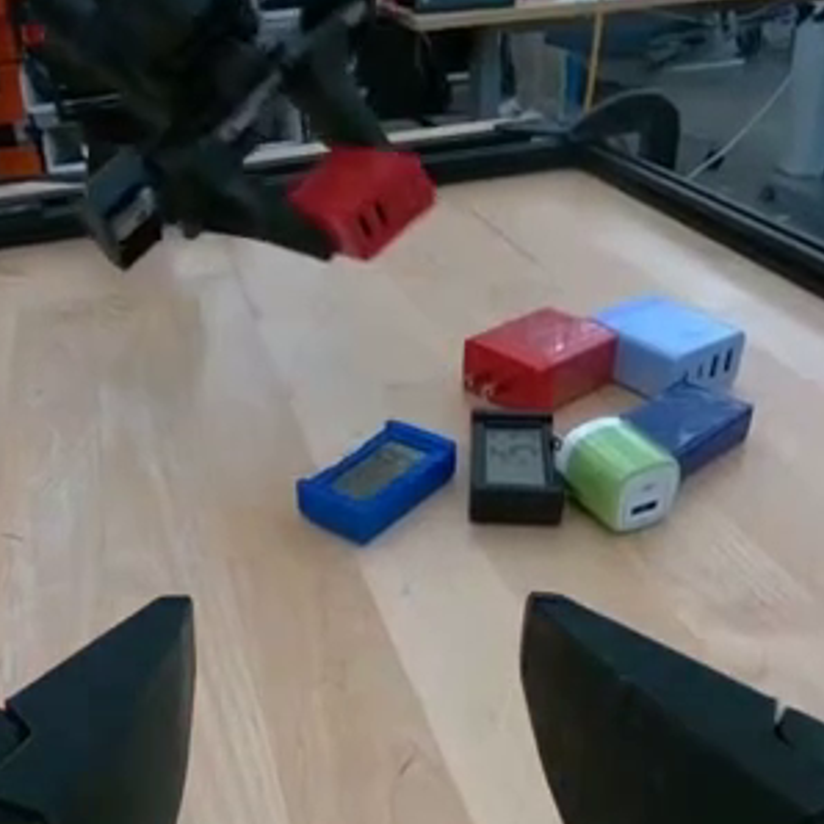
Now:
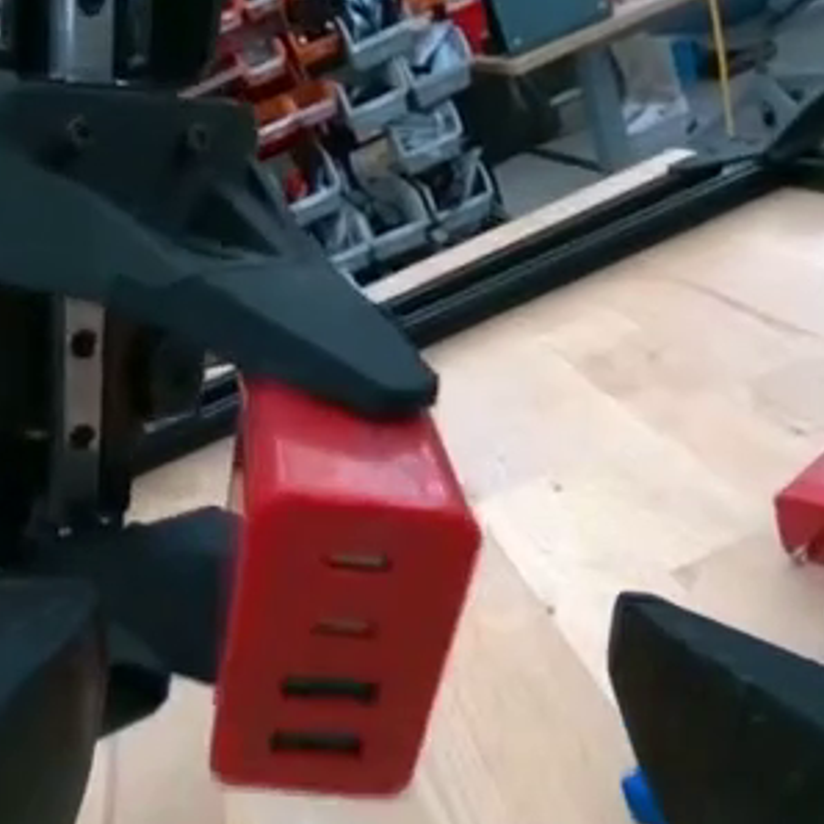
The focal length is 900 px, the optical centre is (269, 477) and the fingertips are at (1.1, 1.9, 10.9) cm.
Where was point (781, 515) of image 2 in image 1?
[465, 353]
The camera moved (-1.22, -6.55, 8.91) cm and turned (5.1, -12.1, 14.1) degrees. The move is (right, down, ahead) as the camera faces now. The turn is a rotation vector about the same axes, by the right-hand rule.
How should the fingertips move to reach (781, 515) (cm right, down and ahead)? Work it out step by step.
Match in image 1: (465, 353)
Lens distortion: small
Corrected for the turn = (465, 353) rotated by (-5.1, 12.1, -14.1) degrees = (642, 357)
Parallax in y = 357 - 515 = -158 px
Pixels from centre = 357 - 477 = -120 px
Depth = (focal length * move down - pixels from centre * move ahead) / parallax = (900 * (-6.55) - (-120) * 8.91) / (-158) = (-5895 - (-1069.2)) / (-158) = -4825.8 / (-158) = 30.5 cm
Right of the camera = (x - centre x) * depth / focal length = (781 - 269) * 30.5 / 900 = 17.4 cm
Down from the camera = (y - centre y) * depth / focal length = (515 - 477) * 30.5 / 900 = 1.3 cm
From the fingertips = (right, down, depth) - fingertips = (17.4, 1.3, 30.5) - (1.1, 1.9, 10.9) = (16.3, -0.6, 19.6) cm
Is that point where the fingertips would close? no
